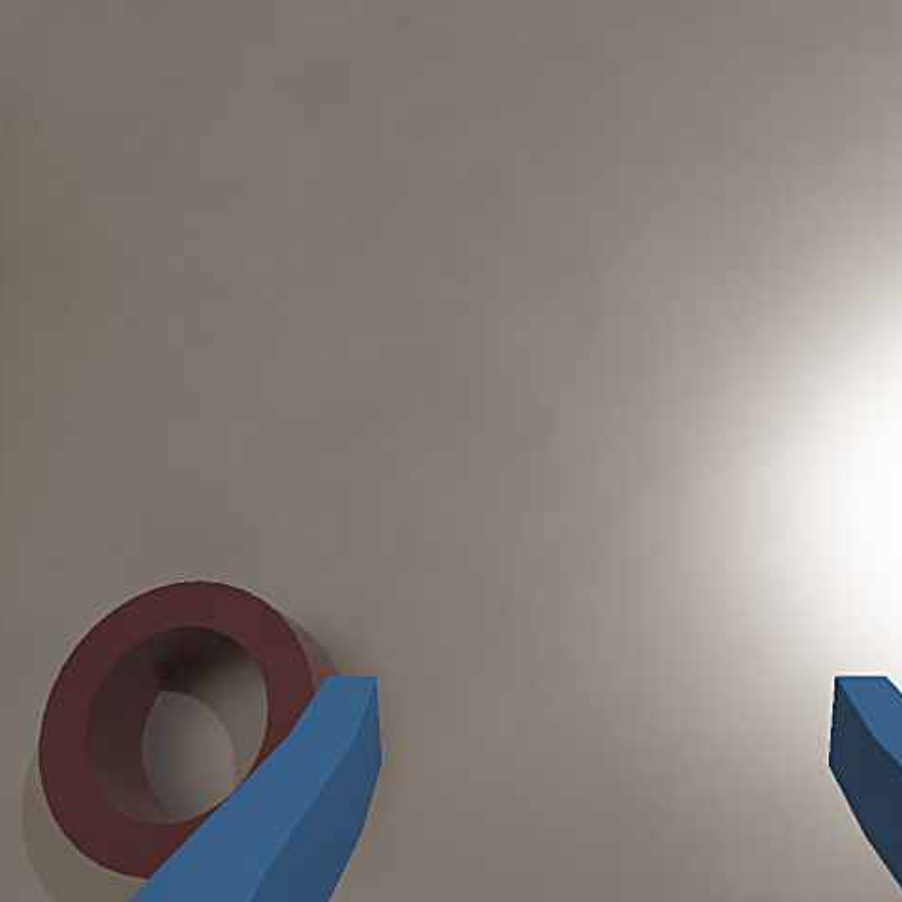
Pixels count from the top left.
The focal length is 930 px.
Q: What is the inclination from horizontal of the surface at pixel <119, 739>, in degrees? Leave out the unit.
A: 90
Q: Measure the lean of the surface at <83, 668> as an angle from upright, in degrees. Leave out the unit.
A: 90
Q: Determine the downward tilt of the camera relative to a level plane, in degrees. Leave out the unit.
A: 65
